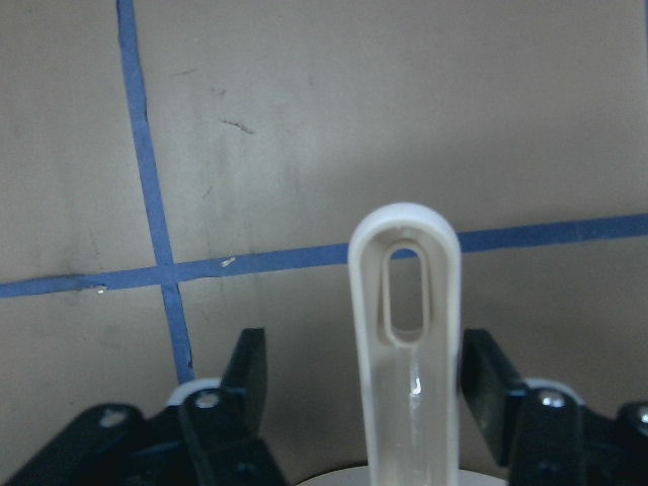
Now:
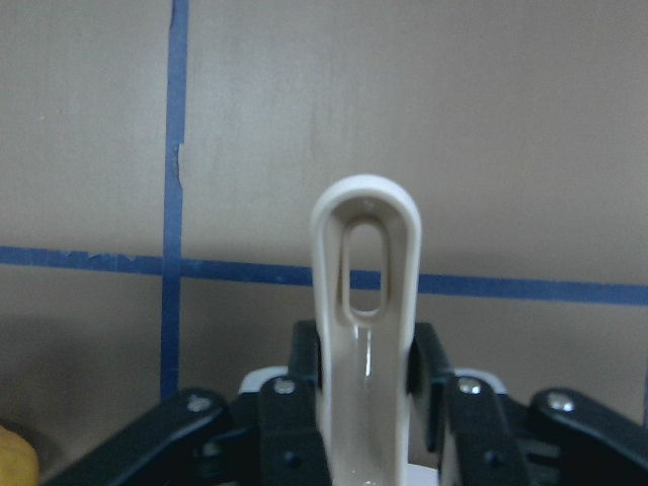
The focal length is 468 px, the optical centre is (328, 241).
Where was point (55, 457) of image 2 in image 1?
out of view
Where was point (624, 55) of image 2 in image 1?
out of view
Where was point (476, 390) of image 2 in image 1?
on the gripper
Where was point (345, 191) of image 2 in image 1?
moved
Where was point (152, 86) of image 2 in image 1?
out of view
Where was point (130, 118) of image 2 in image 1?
out of view
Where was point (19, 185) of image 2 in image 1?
out of view
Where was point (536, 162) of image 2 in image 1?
out of view
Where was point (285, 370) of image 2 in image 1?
on the gripper
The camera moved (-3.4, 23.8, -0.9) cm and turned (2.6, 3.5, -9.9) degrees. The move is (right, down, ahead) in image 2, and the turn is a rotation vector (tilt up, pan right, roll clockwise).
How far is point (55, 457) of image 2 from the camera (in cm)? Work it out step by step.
In image 1: out of view, so can't triangulate
Depth by eye ~ 25.3 cm
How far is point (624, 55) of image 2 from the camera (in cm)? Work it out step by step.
In image 1: out of view, so can't triangulate
Depth by eye ~ 21.7 cm
